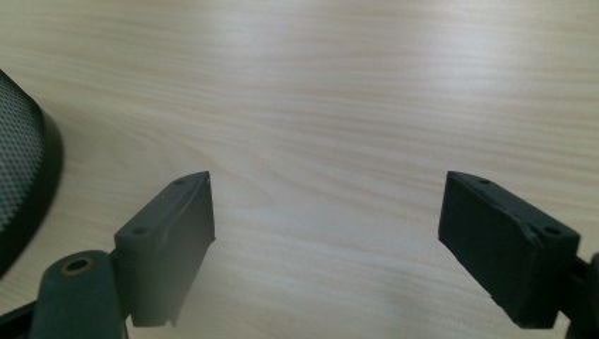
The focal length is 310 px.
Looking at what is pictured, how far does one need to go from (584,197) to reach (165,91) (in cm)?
26.5

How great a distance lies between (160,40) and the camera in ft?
0.877

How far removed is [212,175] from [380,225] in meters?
0.102

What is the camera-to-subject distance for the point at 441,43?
0.729ft

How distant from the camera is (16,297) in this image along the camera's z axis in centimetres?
16.2

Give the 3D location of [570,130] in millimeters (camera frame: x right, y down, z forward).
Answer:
(153, -22, 172)

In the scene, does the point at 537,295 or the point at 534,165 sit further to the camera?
the point at 534,165

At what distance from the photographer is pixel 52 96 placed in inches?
9.67

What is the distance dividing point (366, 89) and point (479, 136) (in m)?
0.075

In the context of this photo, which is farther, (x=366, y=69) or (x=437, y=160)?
(x=366, y=69)

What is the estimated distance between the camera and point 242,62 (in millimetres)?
238

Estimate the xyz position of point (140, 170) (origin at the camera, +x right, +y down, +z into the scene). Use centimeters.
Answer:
(-10.1, 0.1, 19.5)

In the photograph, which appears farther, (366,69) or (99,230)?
(366,69)

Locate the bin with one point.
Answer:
[21, 175]

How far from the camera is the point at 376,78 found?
0.692 feet

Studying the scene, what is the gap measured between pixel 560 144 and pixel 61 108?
0.338 m

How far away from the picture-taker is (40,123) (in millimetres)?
197

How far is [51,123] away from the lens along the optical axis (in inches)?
8.49
